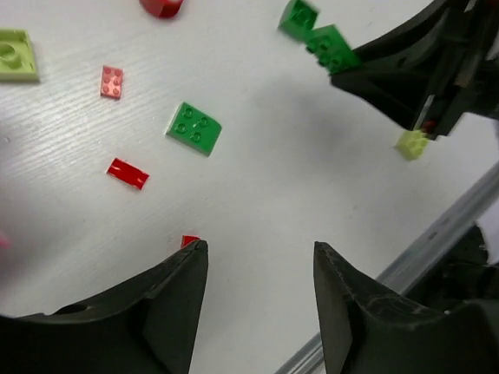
Q1. Width of the dark green brick at [193, 128] please. Use cm. A rough figure will do. Spell it out.
A1. four centimetres

Q2. Quick one: depth of the lime brick at [18, 66] in cm? A rough figure will do. Spell it out.
A2. twenty-six centimetres

Q3. camera to the dark green brick at [193, 128] distance pls
Use cm. A rough figure will do. Spell it out.
A3. thirty-two centimetres

Q4. Straight-line distance, the lime brick at [18, 66] to the dark green brick at [193, 128] in cm? A rough figure will do. Spell it out.
A4. fourteen centimetres

